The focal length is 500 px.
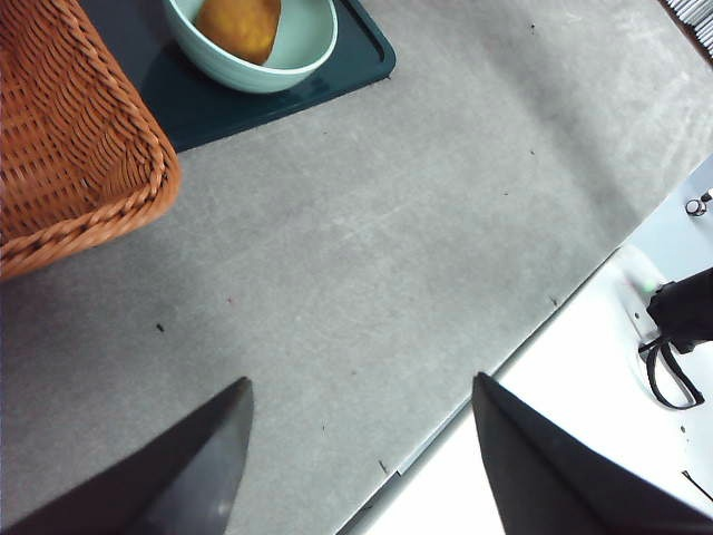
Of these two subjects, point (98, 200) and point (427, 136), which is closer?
point (98, 200)

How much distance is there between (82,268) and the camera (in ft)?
0.929

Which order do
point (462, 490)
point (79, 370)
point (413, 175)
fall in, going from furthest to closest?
point (413, 175), point (462, 490), point (79, 370)

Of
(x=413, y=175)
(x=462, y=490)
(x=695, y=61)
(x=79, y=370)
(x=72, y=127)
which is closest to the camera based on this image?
(x=79, y=370)

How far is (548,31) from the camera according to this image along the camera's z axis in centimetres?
61.9

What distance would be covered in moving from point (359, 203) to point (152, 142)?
16.6cm

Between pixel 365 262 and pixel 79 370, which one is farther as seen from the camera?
pixel 365 262

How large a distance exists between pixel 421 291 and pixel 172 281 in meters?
0.178

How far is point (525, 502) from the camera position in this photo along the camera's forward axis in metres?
0.091

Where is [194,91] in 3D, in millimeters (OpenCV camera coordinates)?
(-120, -124, 357)

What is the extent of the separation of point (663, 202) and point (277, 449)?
52.5cm

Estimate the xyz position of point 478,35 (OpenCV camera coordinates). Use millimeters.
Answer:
(123, -252, 550)

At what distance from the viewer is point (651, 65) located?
2.342ft

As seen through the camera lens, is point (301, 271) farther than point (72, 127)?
Yes

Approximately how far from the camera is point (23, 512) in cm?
23.2

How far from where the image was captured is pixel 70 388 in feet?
0.850

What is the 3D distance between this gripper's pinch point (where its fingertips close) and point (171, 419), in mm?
192

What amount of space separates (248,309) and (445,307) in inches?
5.95

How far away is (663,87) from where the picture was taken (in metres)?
0.704

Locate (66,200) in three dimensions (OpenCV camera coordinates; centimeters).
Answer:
(-16.7, -3.8, 28.4)

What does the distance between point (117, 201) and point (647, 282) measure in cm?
48.9

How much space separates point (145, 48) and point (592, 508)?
0.385m

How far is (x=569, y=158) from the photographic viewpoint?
538 mm

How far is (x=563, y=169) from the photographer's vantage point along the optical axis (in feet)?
1.721

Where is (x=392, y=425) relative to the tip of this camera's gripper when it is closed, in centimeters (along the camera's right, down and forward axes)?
(1.7, 7.3, 20.7)

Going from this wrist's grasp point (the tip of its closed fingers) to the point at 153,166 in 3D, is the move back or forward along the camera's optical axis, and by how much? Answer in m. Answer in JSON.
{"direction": "forward", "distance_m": 0.135}

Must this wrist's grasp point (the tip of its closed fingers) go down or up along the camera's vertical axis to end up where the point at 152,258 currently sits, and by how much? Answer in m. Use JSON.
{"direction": "up", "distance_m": 0.036}
